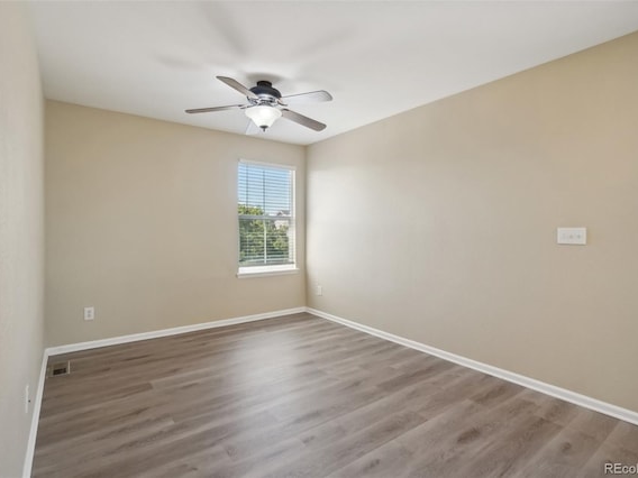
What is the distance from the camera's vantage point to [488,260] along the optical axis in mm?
3070

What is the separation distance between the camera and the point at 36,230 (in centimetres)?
255

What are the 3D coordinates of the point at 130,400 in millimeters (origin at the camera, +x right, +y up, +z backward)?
(-1405, -1203, -2562)

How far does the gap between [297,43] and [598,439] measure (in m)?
3.22

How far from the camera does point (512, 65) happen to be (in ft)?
8.92

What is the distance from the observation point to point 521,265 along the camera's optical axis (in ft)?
9.31

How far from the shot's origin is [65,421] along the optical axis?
2.27 metres

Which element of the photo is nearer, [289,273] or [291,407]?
[291,407]

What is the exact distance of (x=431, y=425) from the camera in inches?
88.2

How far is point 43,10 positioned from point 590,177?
3728 millimetres

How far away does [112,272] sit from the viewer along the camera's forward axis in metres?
3.77

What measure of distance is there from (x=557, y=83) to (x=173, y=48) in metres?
2.86

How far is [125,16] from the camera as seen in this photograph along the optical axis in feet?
6.95

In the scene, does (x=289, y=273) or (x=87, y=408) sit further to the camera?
(x=289, y=273)

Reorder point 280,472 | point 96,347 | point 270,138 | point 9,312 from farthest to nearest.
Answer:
point 270,138, point 96,347, point 280,472, point 9,312

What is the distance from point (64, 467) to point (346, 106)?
3565mm

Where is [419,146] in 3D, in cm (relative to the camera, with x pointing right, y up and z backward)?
(106, 98, -365)

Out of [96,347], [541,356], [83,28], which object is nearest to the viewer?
[83,28]

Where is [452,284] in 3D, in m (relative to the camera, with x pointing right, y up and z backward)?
(1.29, -0.44, -3.35)

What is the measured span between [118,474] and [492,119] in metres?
3.63

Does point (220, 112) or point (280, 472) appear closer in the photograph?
point (280, 472)

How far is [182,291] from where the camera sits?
422cm

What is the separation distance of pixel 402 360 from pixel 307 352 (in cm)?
95
